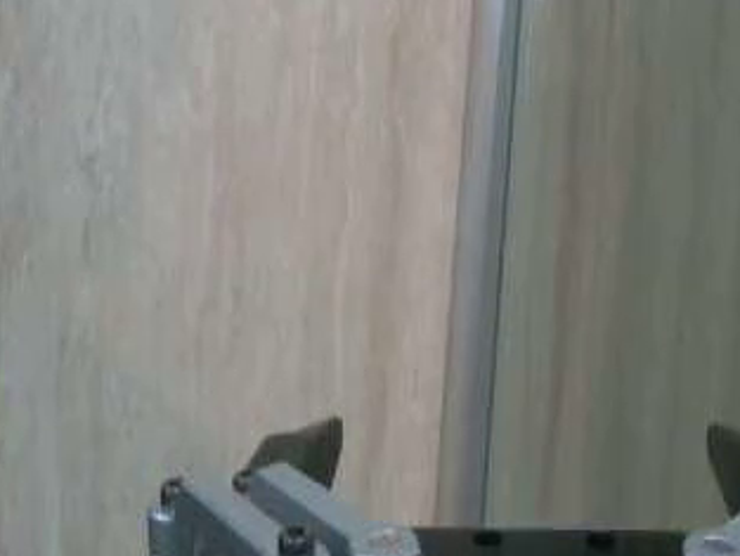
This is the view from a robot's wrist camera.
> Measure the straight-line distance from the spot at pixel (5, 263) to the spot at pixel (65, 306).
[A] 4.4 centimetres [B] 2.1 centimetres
A
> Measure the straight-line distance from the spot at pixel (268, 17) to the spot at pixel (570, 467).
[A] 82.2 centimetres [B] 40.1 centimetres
B
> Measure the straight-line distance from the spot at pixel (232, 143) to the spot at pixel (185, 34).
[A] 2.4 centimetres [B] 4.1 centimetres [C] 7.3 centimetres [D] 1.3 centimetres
C
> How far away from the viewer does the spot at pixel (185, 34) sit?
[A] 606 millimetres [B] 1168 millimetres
A
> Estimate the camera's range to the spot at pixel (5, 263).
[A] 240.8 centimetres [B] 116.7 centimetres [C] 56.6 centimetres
C
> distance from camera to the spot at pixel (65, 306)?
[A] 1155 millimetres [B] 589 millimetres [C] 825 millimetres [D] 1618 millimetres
B
